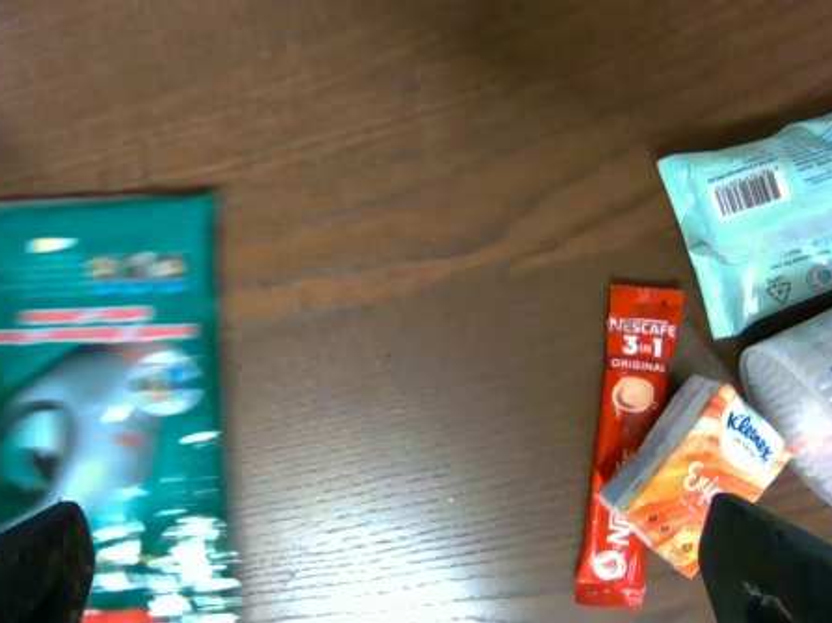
- forward reach from the fingertips to the green packet seen at (86,279): 8.4 inches
- side offset from the jaws to the green packet seen at (86,279): 6.0 inches left
